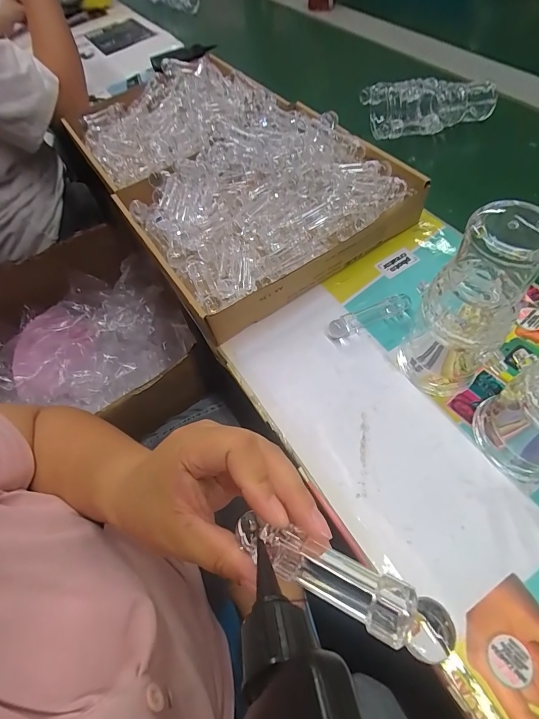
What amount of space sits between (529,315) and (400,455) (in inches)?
8.35

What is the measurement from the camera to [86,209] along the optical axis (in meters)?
0.832

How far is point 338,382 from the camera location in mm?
374

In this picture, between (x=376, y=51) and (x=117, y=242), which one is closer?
(x=117, y=242)

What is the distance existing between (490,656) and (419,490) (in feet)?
0.384

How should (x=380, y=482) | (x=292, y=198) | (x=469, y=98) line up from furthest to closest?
(x=469, y=98)
(x=292, y=198)
(x=380, y=482)

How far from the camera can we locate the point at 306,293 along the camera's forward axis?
16.92 inches

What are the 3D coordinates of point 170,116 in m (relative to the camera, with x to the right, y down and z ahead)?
(-0.166, -0.407, 0.599)

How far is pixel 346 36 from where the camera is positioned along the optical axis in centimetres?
96.4

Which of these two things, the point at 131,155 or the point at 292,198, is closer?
the point at 292,198

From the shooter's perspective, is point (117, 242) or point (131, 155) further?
point (117, 242)

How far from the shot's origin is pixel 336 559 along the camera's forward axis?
0.158 meters

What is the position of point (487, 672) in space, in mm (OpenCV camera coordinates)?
(154, 221, 252)

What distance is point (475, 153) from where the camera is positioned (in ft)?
1.844

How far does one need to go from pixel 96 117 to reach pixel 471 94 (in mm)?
613

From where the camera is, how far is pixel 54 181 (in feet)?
2.642

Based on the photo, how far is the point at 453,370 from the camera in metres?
0.349

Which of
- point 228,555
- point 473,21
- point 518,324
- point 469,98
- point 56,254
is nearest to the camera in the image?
point 228,555

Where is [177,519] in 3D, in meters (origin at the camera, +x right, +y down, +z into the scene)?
(-0.047, 0.082, 0.183)

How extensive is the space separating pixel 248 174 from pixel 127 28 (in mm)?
797

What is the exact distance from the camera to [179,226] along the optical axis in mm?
428

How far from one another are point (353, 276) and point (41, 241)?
0.739 meters

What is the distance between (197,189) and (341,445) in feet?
1.212
